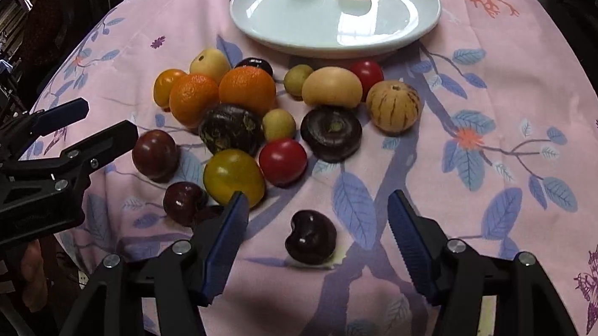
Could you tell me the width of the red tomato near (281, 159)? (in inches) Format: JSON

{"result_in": 1.2}

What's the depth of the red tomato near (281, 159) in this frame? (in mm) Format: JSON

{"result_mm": 167}

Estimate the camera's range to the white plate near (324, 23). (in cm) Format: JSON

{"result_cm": 28.2}

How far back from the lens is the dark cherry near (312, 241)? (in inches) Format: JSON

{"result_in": 5.3}

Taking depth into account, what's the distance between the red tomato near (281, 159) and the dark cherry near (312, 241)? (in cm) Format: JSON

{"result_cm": 5.7}

